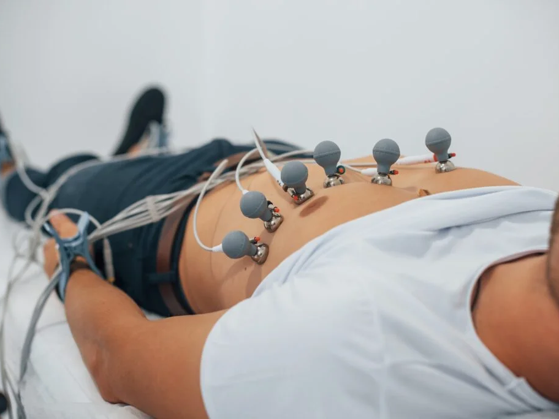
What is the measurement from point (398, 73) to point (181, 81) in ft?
3.30

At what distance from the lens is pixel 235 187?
81 cm

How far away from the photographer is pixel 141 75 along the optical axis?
183 centimetres

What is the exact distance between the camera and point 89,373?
0.73 metres

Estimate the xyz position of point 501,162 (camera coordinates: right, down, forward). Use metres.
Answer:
(0.39, -0.08, 0.88)

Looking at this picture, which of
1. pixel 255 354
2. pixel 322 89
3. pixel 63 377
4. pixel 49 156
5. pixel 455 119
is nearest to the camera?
pixel 255 354

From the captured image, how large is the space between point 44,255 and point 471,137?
824 millimetres

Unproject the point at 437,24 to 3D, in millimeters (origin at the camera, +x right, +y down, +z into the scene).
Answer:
(322, -377, 1018)

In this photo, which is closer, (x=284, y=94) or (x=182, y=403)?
(x=182, y=403)

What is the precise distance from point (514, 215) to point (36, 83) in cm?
164

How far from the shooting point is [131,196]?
91 cm

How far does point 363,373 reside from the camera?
18.8 inches

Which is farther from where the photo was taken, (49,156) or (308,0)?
(49,156)

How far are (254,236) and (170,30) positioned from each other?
1404mm

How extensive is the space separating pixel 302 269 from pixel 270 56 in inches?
39.9

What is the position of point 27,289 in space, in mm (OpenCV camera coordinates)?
(-466, 148, 939)

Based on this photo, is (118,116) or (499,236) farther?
(118,116)

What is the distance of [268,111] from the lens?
1430mm

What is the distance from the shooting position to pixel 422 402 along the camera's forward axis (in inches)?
19.2

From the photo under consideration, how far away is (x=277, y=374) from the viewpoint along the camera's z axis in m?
0.49

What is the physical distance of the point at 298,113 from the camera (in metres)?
1.30

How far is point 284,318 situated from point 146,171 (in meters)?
0.57

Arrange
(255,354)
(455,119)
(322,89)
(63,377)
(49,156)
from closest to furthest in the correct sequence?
1. (255,354)
2. (63,377)
3. (455,119)
4. (322,89)
5. (49,156)
